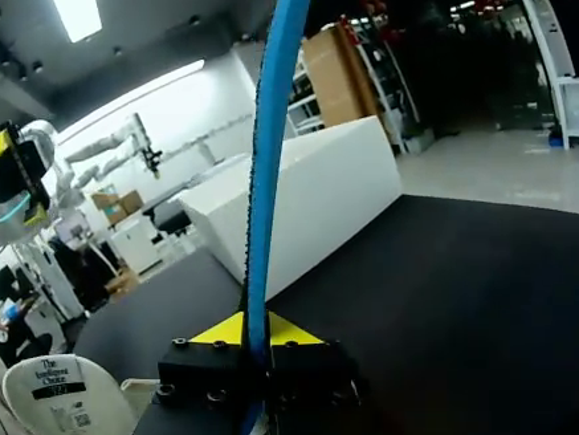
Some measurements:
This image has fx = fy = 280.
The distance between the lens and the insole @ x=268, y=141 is 0.075 m.
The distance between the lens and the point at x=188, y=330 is 0.360 m.
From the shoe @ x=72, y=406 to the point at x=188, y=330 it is 0.267 m.
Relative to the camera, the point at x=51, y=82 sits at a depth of 2.819 m.
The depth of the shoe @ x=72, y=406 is 0.099 m.
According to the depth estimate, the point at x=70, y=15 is 1.167 m from the camera.
